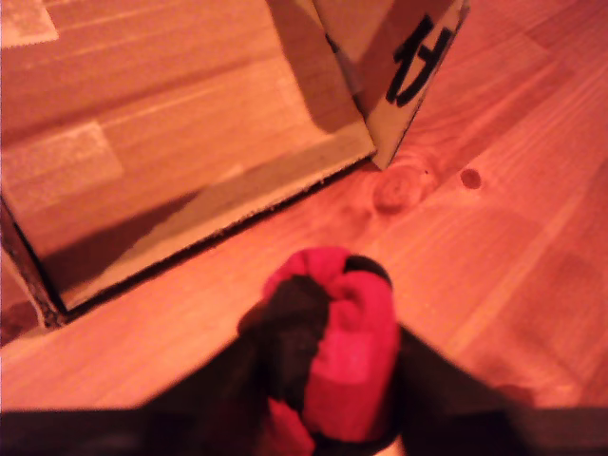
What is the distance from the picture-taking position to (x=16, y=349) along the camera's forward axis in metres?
0.13

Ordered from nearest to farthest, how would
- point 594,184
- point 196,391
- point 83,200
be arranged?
point 196,391 → point 83,200 → point 594,184

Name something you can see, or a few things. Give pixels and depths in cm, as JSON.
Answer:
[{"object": "footbag", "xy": [332, 361], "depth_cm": 9.1}]

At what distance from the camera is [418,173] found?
0.669ft

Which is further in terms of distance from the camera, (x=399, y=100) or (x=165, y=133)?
(x=399, y=100)

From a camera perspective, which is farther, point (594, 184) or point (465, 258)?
point (594, 184)

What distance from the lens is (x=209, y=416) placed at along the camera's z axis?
2.93 inches

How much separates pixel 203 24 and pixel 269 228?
0.08 m

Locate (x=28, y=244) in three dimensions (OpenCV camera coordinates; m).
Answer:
(-0.079, 0.004, 0.122)

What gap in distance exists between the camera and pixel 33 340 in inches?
5.13

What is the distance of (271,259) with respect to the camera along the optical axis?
0.533 feet

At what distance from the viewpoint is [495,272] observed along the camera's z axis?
0.18 m

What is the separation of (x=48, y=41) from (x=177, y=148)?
0.156ft

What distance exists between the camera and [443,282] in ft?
0.57

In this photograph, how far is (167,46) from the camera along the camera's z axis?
5.82 inches

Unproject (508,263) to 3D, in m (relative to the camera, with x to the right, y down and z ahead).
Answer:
(0.087, 0.014, 0.186)

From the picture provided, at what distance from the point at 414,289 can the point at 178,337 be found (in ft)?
0.29

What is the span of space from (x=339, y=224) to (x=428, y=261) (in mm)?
40
